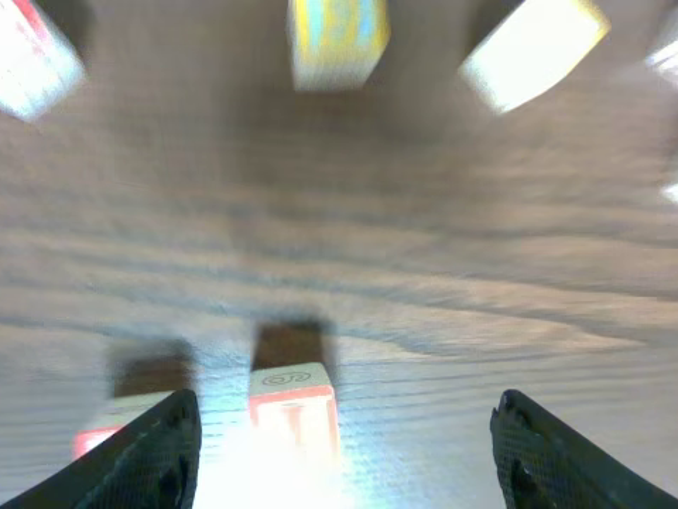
Pixel [69, 371] lies at roughly 18 cm from the camera.
The real-world distance between pixel [164, 284] and pixel [300, 351] is approximately 6 cm.
In the depth comparison of pixel [649, 231] and pixel [164, 284], the closer one is pixel [164, 284].
The camera sees pixel [578, 275] at a depth of 21 cm.
Seen from the camera, pixel [300, 351] lies at a depth of 19 cm.
The depth of pixel [326, 347] is 19 cm.
Relative to the camera, pixel [569, 74] sits at a depth of 21 cm.
The distance of pixel [569, 74] from pixel [326, 347] is about 16 cm.
